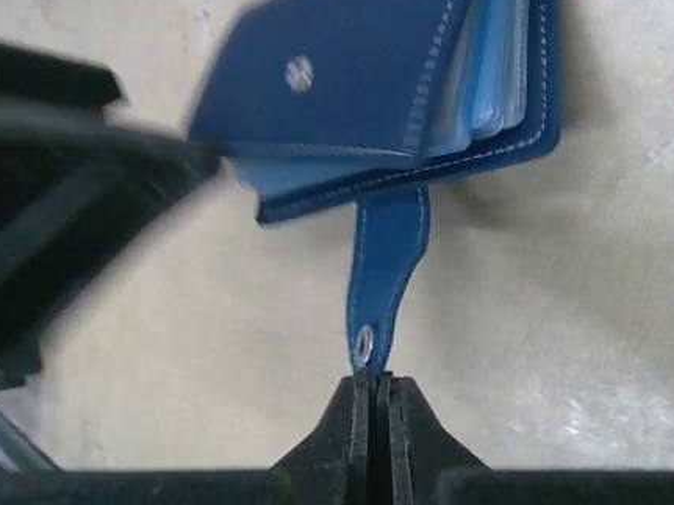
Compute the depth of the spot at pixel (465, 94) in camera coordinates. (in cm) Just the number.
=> 15.4
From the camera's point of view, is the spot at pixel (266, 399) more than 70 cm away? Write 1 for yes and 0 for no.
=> 0
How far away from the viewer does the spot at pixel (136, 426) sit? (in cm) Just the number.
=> 36.8
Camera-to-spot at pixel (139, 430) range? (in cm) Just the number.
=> 36.6
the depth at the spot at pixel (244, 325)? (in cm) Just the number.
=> 28.2
